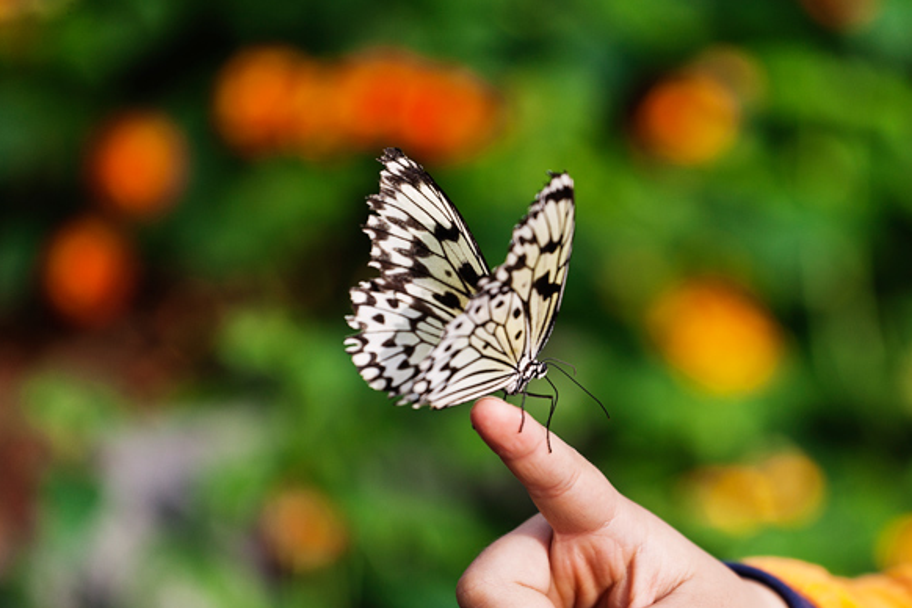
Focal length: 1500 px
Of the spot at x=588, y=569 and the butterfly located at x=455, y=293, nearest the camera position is the butterfly located at x=455, y=293.
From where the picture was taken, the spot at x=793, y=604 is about 474 mm away.
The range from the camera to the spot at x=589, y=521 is 401 mm.
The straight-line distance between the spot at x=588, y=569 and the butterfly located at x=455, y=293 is 104 mm.
